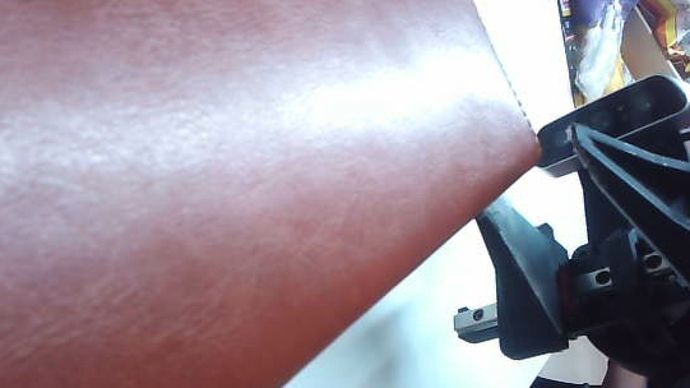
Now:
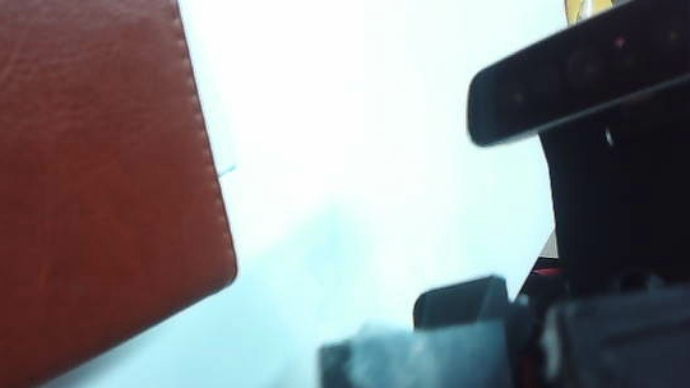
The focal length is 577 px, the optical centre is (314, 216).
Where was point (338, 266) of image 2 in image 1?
[430, 276]
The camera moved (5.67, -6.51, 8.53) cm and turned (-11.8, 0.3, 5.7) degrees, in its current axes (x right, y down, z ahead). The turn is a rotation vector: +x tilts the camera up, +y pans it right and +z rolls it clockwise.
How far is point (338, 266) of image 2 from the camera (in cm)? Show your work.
Same point in image 1: (430, 276)
Lens distortion: small
Corrected for the turn = (430, 276) rotated by (11.8, -0.3, -5.7) degrees = (427, 145)
Shift in y = 145 − 266 = -121 px
Pixels from centre = 145 − 216 = -71 px
Depth = (focal length × move down − pixels from centre × move ahead) / shift = (577 × (-6.51) − (-71) × 8.53) / (-121) = (-3756.27 − (-605.63)) / (-121) = -3150.64 / (-121) = 26.0 cm
